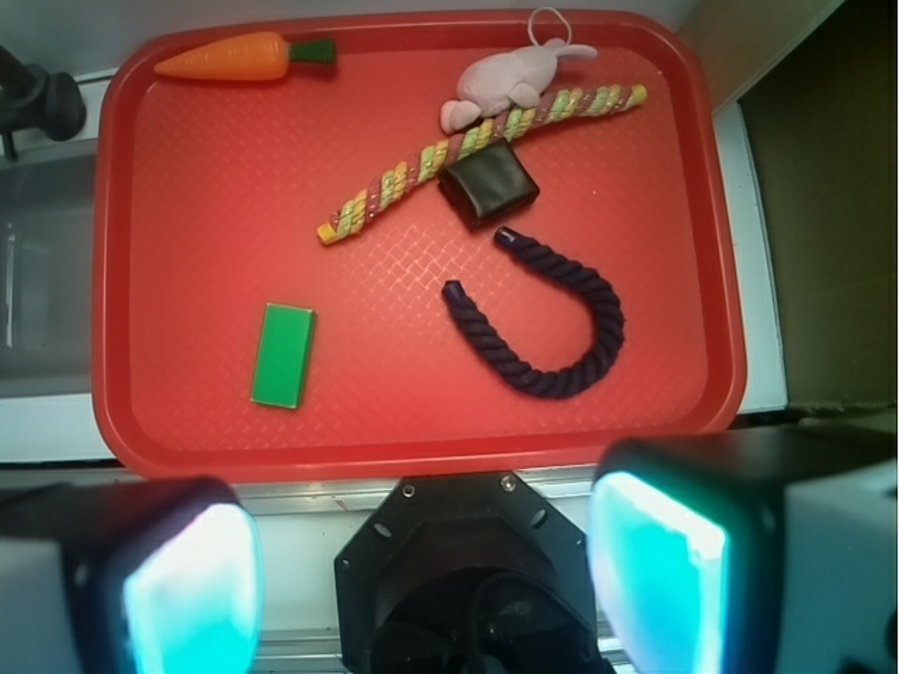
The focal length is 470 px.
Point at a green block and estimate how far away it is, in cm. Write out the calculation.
Pixel: (288, 326)
Opposite edges: (275, 404), (291, 307)
Span in pixels = √((291 - 275)² + (404 - 307)²) = 98 px
True span ≈ 5.9 cm
Depth = focal length · true span / span in pixels = 470 · 5.9 / 98 = 28.3 cm
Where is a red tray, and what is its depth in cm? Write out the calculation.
Pixel: (219, 176)
Opposite edges: (96, 263), (727, 226)
Span in pixels = √((727 - 96)² + (263 - 226)²) = 632 px
True span ≈ 40.8 cm
Depth = focal length · true span / span in pixels = 470 · 40.8 / 632 = 30.3 cm
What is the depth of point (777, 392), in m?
0.302
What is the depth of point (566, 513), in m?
0.287
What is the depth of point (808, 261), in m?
0.278
